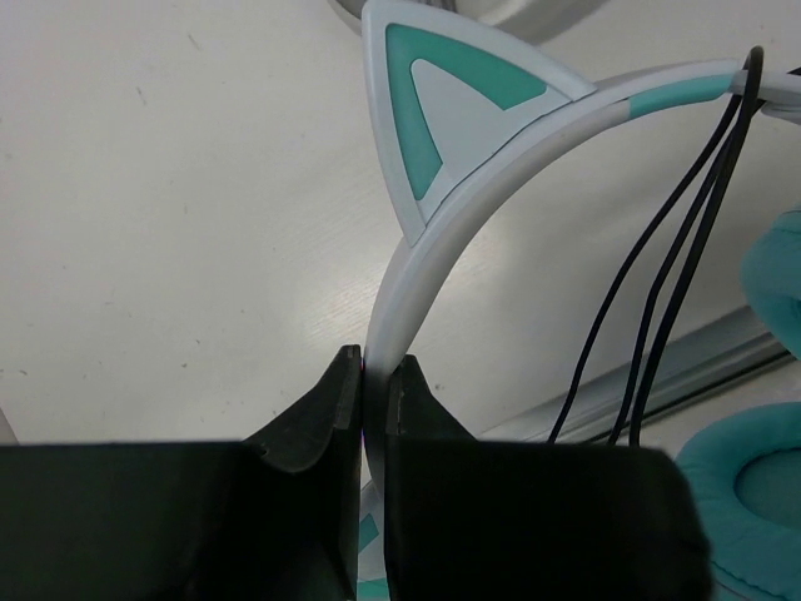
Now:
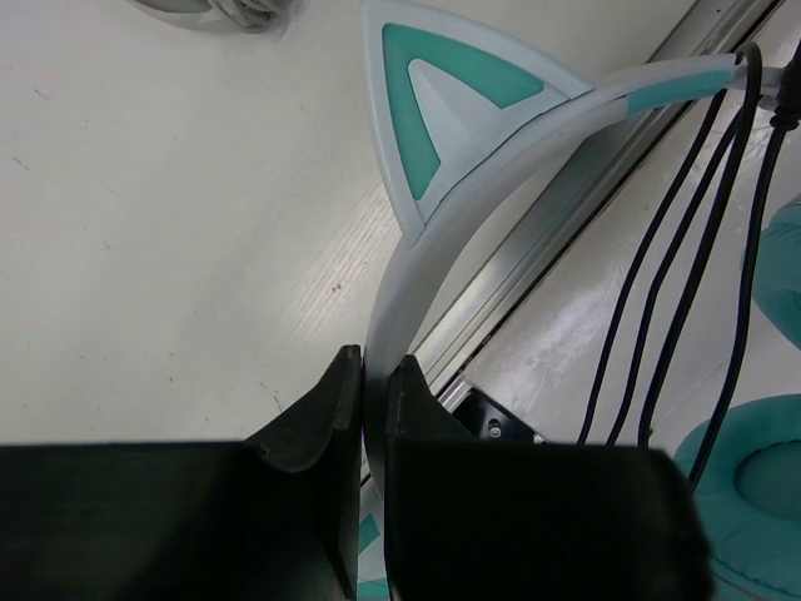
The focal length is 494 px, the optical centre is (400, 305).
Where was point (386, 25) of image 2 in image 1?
moved
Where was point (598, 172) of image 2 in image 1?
[723, 355]
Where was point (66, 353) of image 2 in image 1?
[95, 293]
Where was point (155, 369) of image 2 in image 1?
[174, 349]
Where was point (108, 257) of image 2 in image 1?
[181, 219]
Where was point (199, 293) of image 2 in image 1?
[254, 294]
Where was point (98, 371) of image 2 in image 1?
[117, 324]
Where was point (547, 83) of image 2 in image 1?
moved
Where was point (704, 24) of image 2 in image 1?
out of view
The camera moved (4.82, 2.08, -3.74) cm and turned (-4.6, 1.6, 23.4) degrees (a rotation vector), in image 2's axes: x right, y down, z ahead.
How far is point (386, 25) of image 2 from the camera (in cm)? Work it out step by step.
In image 1: it moved, so can't triangulate
Estimated depth ≈ 10.3 cm
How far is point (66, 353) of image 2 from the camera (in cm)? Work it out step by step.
In image 1: (95, 293)
Lens distortion: small
With the camera's turn undone = (95, 293) rotated by (4.6, -1.6, -23.4) degrees = (90, 381)
Shift in y = 381 - 353 = 28 px
Pixels from centre = 381 - 305 = 76 px
Depth = (focal length · move down - pixels from centre · move ahead) / shift = (494 · 2.08 - 76 · (-3.74)) / 28 = (1027.52 - (-284.24)) / 28 = 1311.76 / 28 = 46.8 cm
